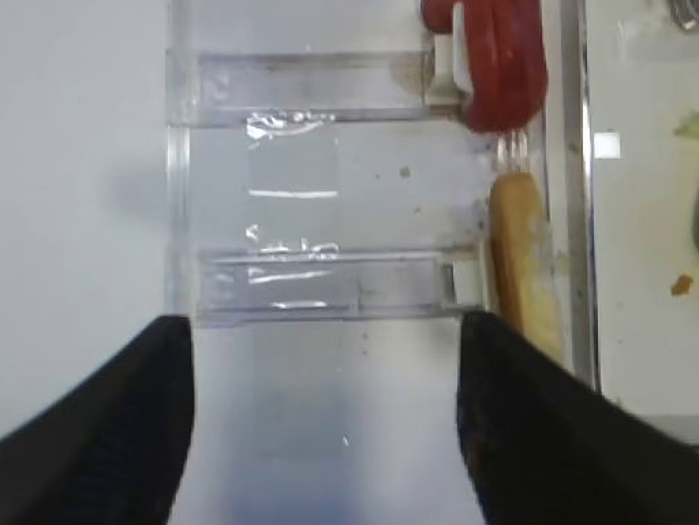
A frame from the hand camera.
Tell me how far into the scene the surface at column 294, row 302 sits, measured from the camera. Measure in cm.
33.1 centimeters from the camera.
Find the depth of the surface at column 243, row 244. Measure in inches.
Maybe 13.0 inches.
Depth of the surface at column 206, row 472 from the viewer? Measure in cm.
The surface at column 206, row 472 sits about 32.8 centimeters away.
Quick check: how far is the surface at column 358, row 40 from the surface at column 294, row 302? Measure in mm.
About 137 millimeters.
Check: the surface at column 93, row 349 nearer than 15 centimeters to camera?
No.
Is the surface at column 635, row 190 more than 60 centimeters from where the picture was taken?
No.
